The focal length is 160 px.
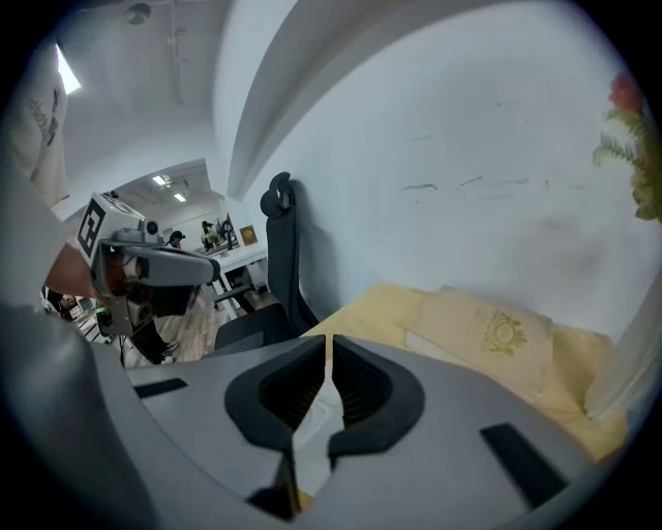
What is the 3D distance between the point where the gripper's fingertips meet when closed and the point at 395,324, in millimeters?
249

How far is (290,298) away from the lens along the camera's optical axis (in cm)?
59.2

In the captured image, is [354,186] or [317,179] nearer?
[354,186]

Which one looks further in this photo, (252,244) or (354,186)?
(252,244)

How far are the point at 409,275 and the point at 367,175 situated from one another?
284 mm

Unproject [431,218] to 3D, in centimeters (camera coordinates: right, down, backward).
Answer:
(21.2, -9.0, -29.1)

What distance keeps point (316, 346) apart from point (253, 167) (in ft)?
4.377

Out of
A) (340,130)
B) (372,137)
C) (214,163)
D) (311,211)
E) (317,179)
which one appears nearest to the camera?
(372,137)

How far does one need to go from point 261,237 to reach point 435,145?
1.632 meters

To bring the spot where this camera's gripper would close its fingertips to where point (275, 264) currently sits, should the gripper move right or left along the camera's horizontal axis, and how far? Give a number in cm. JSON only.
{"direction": "left", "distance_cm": 26.4}

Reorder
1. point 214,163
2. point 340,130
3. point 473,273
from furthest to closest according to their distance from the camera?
1. point 214,163
2. point 340,130
3. point 473,273

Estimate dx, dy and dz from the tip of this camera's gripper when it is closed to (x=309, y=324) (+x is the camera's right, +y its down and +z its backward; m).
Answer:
(-0.096, 0.253, -0.621)

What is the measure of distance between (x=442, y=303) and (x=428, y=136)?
32.0 cm

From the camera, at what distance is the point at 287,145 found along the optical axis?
59.0 centimetres

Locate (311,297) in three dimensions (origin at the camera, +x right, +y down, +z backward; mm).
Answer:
(-126, 236, -1007)

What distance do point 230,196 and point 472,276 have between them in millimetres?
2440

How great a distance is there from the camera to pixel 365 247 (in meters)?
0.479

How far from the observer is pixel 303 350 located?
90 millimetres

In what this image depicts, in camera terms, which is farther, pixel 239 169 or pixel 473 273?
pixel 239 169

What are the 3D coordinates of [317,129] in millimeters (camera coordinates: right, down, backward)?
(-46, -436, -428)

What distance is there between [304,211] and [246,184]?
1.122 metres

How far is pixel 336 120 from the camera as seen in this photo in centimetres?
35.9

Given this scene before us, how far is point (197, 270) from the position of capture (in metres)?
0.129

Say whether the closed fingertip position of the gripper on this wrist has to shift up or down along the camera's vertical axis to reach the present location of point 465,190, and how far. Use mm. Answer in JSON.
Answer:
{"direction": "up", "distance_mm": 181}

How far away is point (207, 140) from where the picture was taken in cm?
151.0

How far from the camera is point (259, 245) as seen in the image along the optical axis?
152.0cm

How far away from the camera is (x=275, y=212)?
2.252 ft
